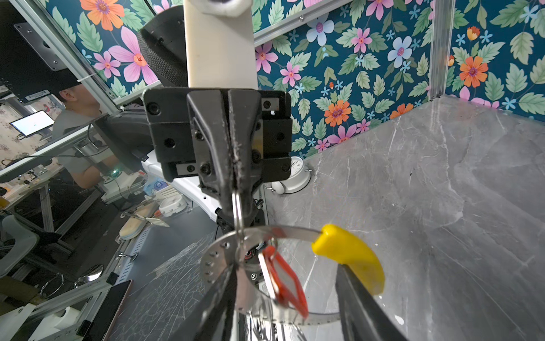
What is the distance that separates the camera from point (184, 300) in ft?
1.475

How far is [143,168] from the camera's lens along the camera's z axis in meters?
0.403

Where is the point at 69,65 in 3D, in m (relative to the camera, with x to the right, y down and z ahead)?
(-0.551, -0.235, 0.486)

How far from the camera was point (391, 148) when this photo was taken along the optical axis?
580 millimetres

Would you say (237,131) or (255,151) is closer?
(237,131)

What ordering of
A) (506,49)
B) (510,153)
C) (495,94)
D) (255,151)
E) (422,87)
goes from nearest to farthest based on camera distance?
(255,151)
(510,153)
(506,49)
(495,94)
(422,87)

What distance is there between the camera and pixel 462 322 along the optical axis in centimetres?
27.1

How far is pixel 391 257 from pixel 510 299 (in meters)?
0.152

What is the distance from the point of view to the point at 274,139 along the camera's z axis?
15.8 cm

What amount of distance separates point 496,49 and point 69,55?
1.112m

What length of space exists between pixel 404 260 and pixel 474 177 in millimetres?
250

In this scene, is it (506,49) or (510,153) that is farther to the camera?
(506,49)

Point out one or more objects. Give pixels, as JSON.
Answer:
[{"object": "keyring", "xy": [214, 254]}]

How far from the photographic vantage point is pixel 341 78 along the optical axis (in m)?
0.664

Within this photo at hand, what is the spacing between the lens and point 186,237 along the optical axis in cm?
60.9

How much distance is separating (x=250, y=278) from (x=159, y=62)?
193 millimetres

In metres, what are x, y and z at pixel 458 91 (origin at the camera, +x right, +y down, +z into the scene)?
(0.597, -0.236, 0.664)

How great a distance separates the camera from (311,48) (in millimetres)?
602
